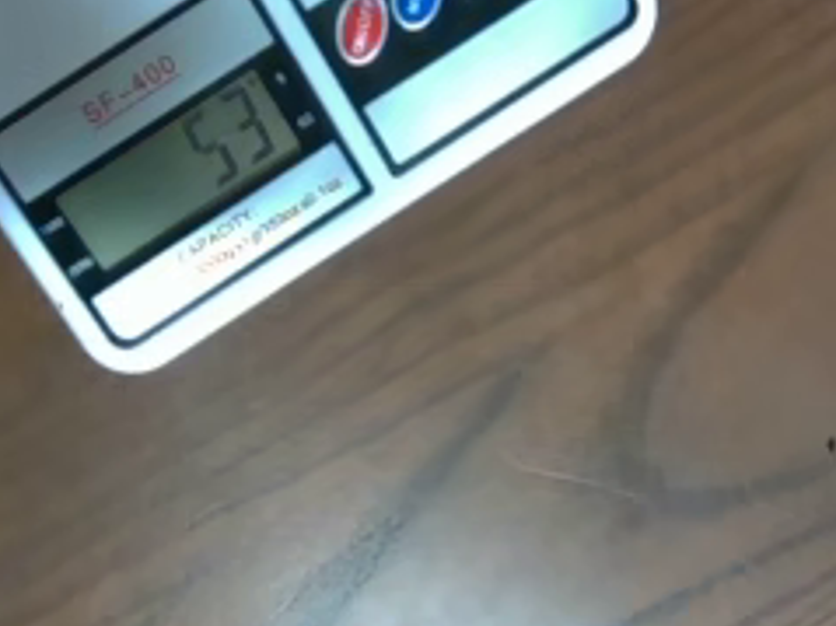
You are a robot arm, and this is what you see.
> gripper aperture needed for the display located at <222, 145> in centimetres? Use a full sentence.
The width across the display located at <222, 145> works out to 2.0 centimetres.
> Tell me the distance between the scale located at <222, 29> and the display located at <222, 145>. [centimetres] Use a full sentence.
The real-world distance between the scale located at <222, 29> and the display located at <222, 145> is approximately 2.4 centimetres.
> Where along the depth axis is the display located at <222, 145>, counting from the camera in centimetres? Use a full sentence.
The display located at <222, 145> lies at roughly 24.8 centimetres from the camera.
